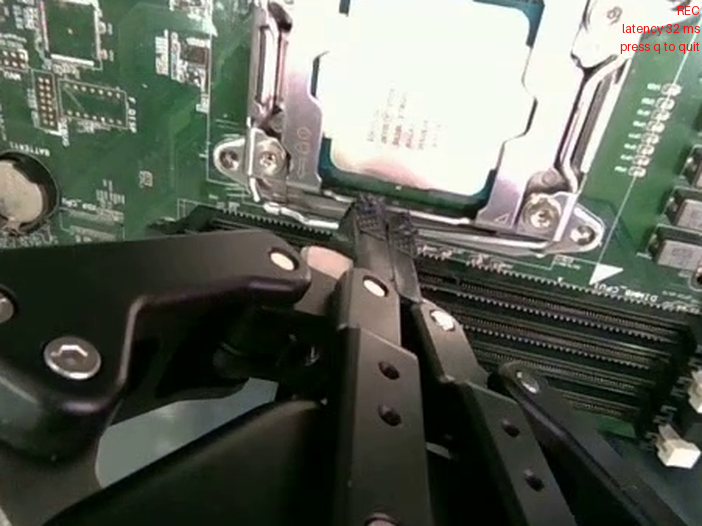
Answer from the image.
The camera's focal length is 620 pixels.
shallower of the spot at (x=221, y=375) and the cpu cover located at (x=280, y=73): The spot at (x=221, y=375)
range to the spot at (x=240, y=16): 5.9 inches
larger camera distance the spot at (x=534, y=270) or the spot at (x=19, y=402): The spot at (x=534, y=270)
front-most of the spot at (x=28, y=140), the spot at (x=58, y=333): The spot at (x=58, y=333)
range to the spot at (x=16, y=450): 2.6 inches
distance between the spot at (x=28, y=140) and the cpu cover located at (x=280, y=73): 3.3 inches
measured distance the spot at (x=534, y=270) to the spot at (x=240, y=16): 3.9 inches
